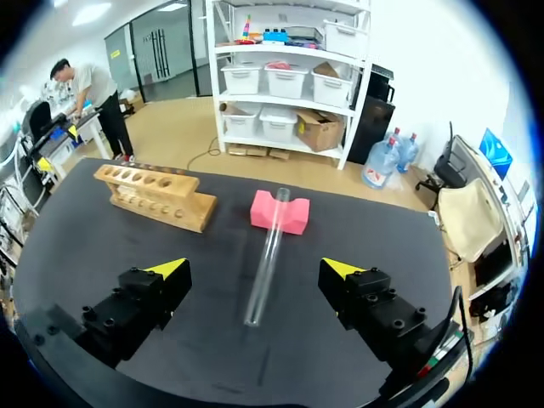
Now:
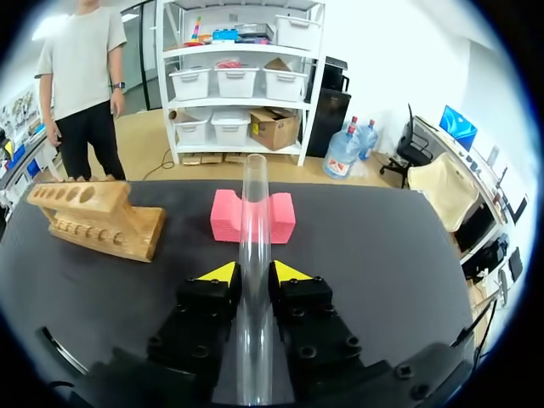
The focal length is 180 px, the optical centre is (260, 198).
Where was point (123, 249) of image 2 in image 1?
[181, 221]
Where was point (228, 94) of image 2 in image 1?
[277, 93]
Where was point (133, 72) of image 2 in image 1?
[184, 58]
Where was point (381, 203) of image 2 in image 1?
[388, 219]
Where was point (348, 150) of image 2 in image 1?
[386, 161]
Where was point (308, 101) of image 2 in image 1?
[353, 108]
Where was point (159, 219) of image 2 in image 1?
[212, 204]
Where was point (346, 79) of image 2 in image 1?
[391, 89]
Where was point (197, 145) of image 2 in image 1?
[244, 137]
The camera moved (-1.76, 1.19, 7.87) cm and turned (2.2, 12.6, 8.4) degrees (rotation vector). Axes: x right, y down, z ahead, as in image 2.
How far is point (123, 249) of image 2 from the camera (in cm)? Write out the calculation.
Same point in image 1: (181, 221)
Lens distortion: too large to triangulate
Depth ≈ 15.0 cm
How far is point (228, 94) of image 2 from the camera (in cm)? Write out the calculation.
Same point in image 1: (277, 93)
Lens distortion: too large to triangulate
Depth ≈ 111.2 cm
